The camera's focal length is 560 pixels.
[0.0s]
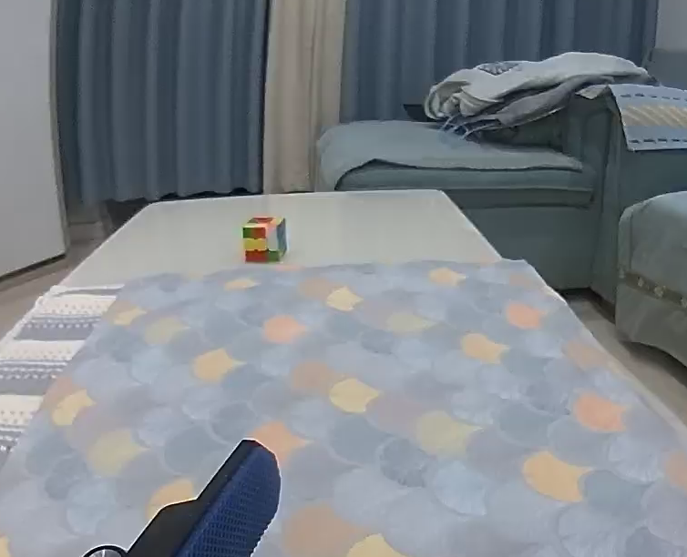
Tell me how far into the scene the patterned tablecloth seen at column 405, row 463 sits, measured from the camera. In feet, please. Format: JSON {"answer_ft": 1.3}
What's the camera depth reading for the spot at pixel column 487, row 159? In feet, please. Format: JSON {"answer_ft": 4.8}
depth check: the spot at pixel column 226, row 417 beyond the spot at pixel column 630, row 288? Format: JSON {"answer": false}
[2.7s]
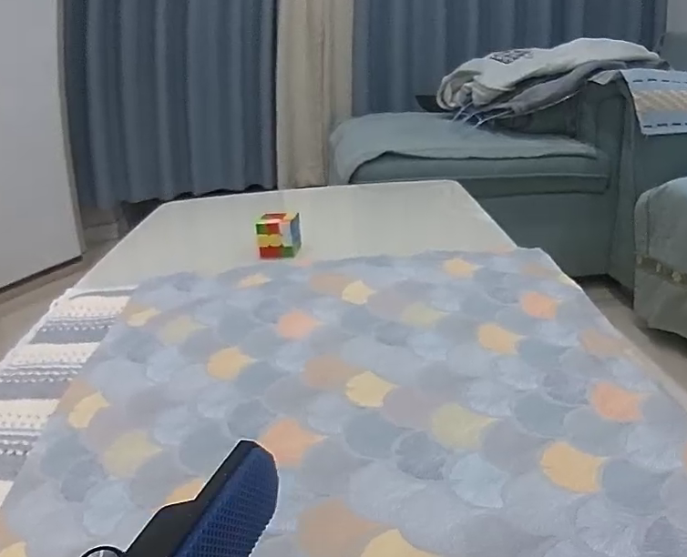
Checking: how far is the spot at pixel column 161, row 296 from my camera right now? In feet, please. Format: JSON {"answer_ft": 2.3}
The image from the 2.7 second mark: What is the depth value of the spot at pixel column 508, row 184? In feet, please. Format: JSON {"answer_ft": 4.5}
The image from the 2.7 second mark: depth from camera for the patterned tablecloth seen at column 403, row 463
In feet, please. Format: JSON {"answer_ft": 1.2}
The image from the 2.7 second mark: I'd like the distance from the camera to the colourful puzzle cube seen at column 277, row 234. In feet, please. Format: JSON {"answer_ft": 2.7}
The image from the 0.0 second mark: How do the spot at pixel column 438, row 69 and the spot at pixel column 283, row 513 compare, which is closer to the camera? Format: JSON {"answer": "spot at pixel column 283, row 513"}
